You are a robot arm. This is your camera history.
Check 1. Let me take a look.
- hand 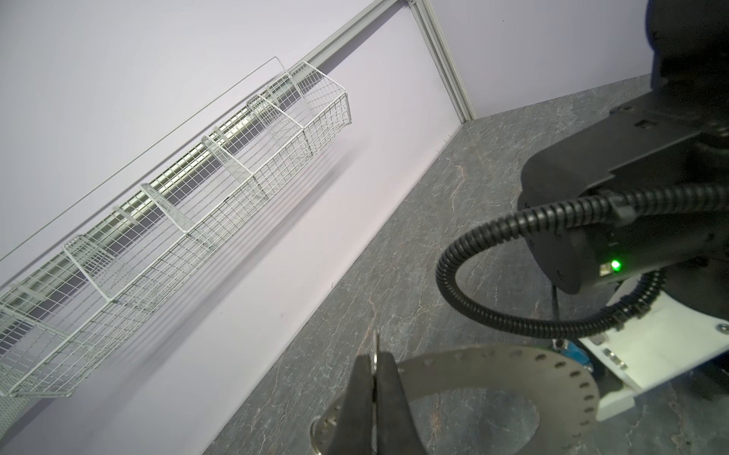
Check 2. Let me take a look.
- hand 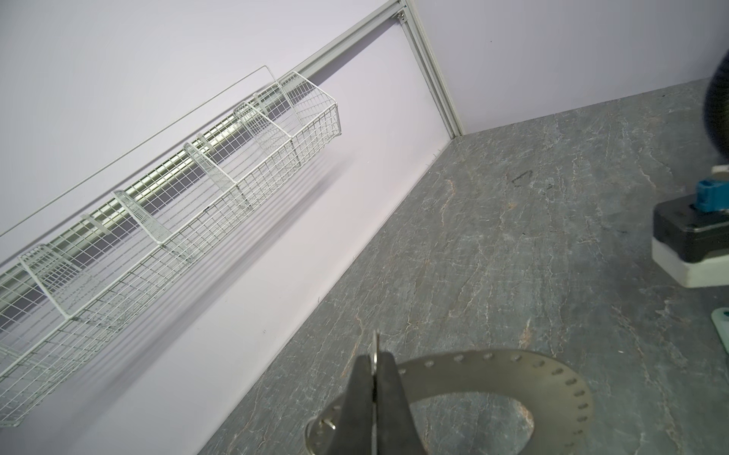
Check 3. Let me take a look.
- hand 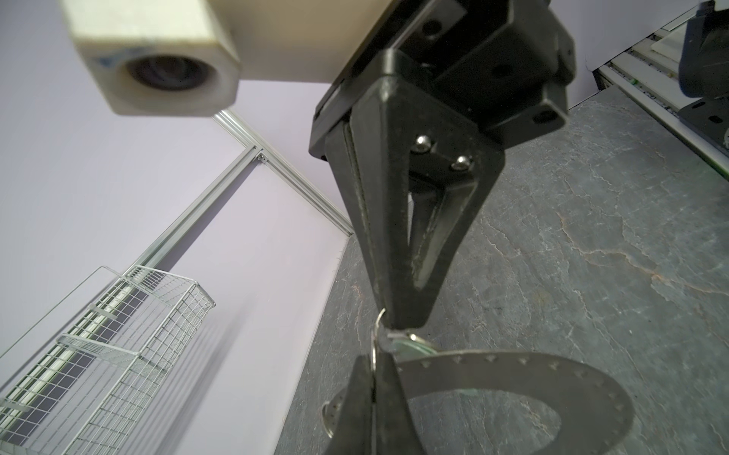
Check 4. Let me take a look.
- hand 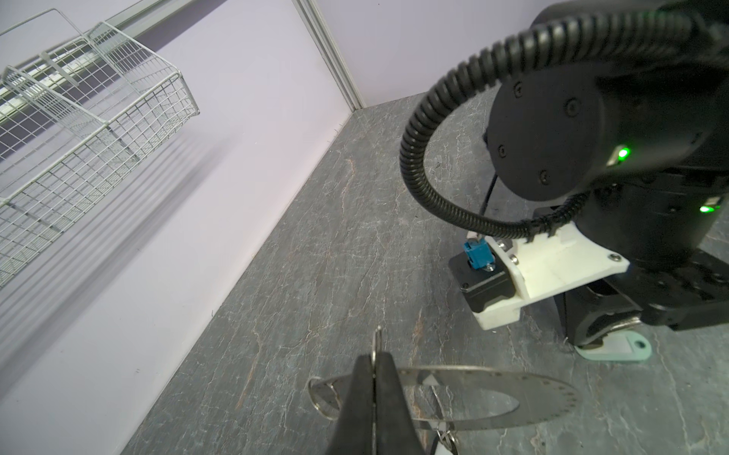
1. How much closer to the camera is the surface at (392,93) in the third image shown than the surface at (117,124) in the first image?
32.2 cm
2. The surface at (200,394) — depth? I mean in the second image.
50.0 cm
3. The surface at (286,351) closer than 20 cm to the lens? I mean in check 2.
no
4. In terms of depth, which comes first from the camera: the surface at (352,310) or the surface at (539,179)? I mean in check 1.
the surface at (539,179)
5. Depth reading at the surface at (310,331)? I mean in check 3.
68.1 cm
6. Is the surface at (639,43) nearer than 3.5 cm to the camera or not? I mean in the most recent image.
no
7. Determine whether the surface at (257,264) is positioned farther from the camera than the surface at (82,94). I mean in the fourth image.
yes
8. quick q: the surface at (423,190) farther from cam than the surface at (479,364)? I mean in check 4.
no
